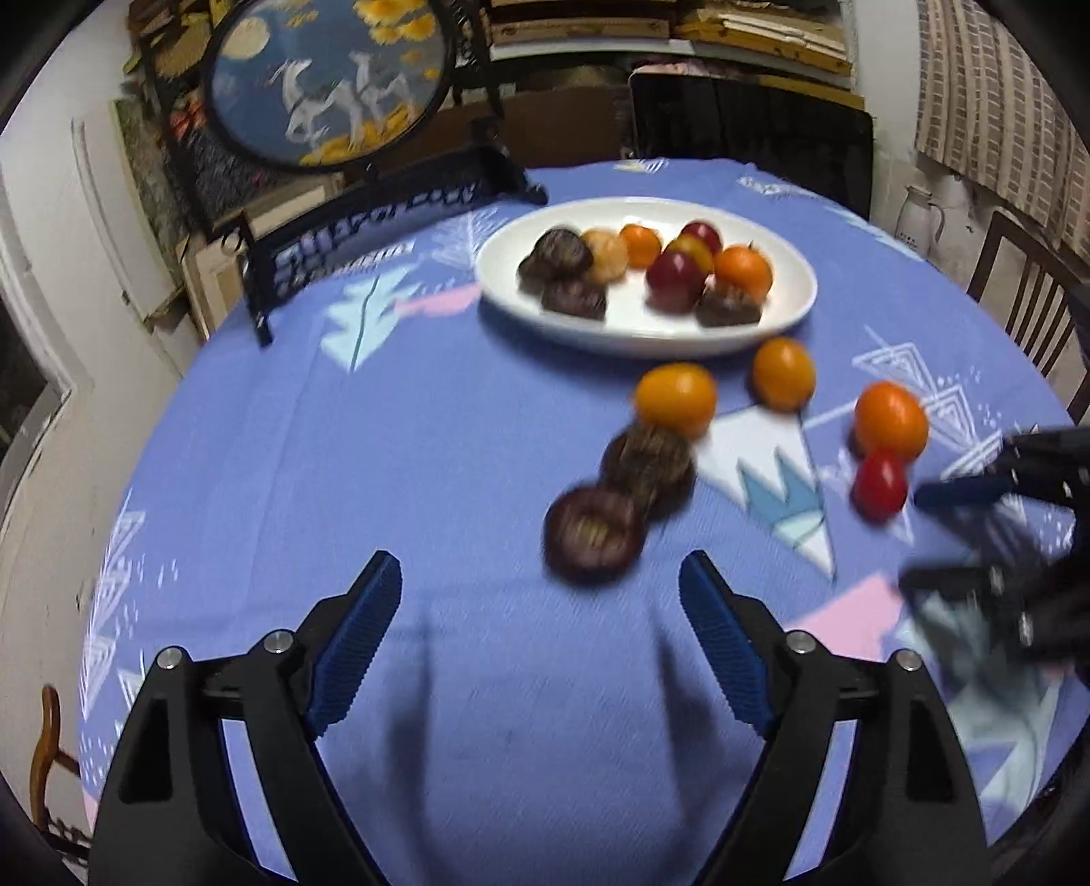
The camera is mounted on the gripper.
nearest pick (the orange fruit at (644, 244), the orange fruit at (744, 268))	orange fruit at (744, 268)
